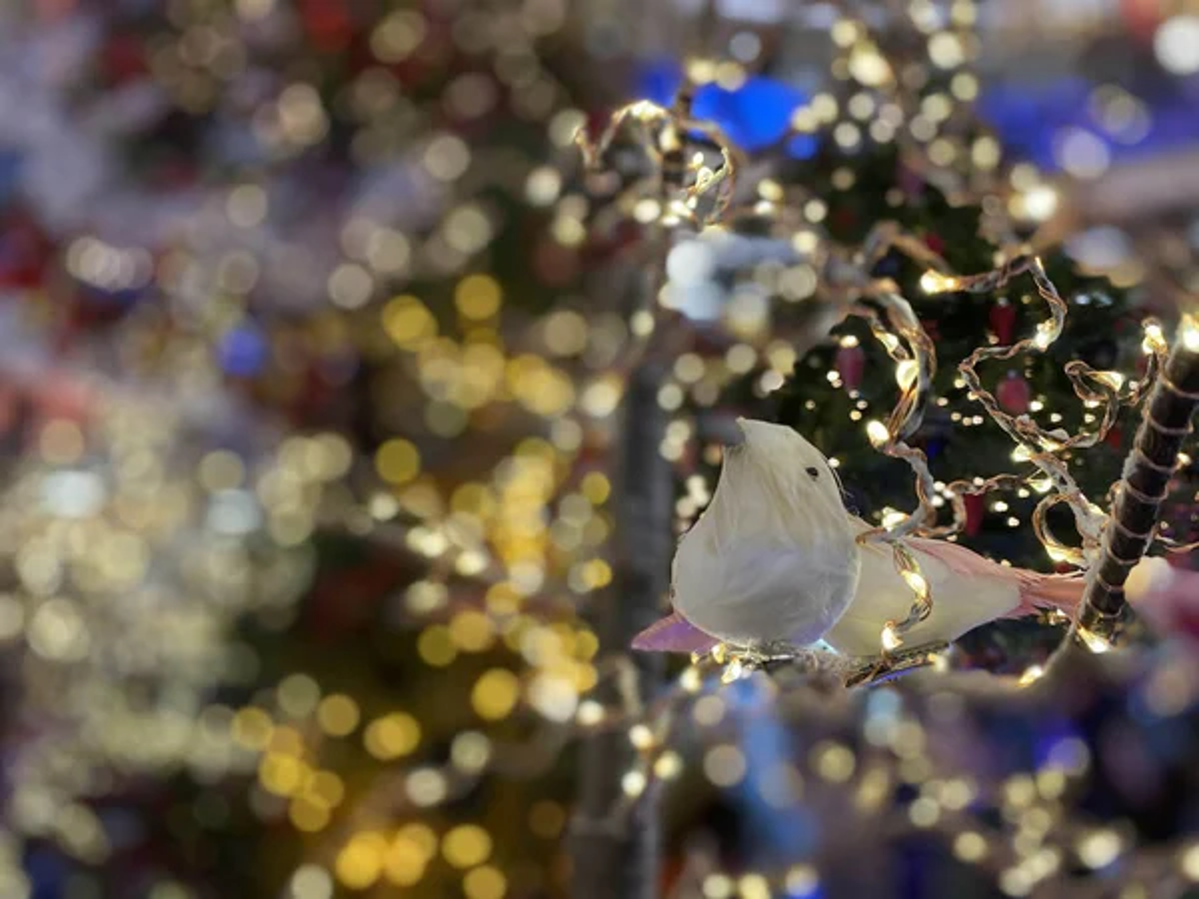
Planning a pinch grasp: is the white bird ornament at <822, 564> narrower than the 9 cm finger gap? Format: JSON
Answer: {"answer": true}
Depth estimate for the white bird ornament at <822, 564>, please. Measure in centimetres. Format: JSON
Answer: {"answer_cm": 64.0}
